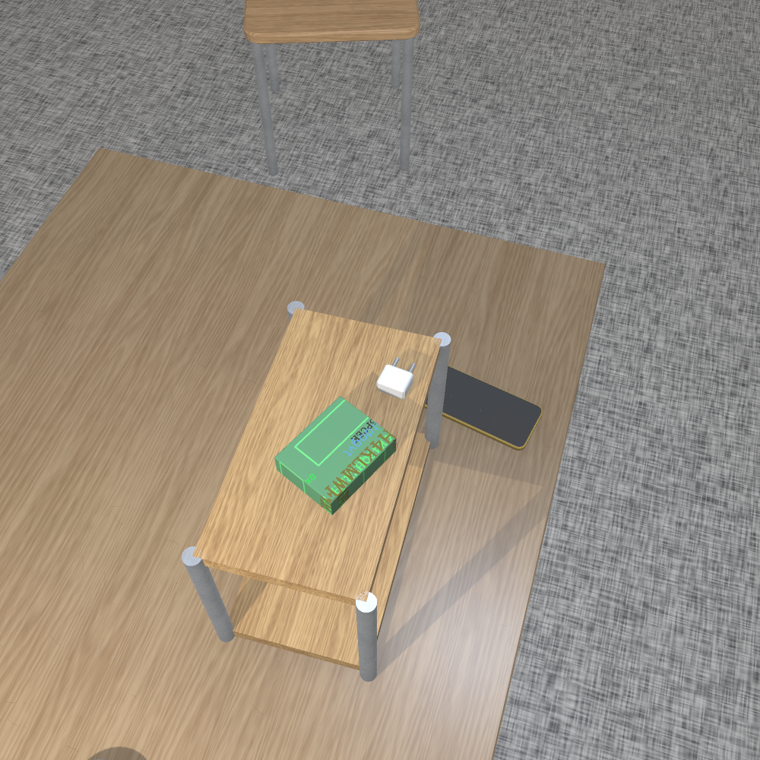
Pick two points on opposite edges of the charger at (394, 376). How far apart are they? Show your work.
Actual size ~ 3.4 cm
Endpoints: (382, 371), (412, 383)
Size in pixels = sqrt((412 - 382)**2 + (383 - 371)**2) = 32 px
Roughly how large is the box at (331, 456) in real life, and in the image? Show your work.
Actual size ~ 9.9 cm
Endpoints: (300, 489), (370, 418)
Size in pixels = sqrt((370 - 300)**2 + (489 - 418)**2) = 100 px
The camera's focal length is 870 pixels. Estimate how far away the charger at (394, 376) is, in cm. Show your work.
Depth = focal length * actual size / size in pixels = 870 * 3.4 / 32 = 92.4 cm
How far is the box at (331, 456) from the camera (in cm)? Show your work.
Depth = focal length * actual size / size in pixels = 870 * 9.9 / 100 = 86.1 cm
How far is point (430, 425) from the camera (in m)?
1.09
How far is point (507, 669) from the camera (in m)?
0.98
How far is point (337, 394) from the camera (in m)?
0.92
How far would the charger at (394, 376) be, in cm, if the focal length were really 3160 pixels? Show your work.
Depth = focal length * actual size / size in pixels = 3160 * 3.4 / 32 = 335.8 cm
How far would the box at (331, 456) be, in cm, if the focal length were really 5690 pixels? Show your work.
Depth = focal length * actual size / size in pixels = 5690 * 9.9 / 100 = 563.3 cm
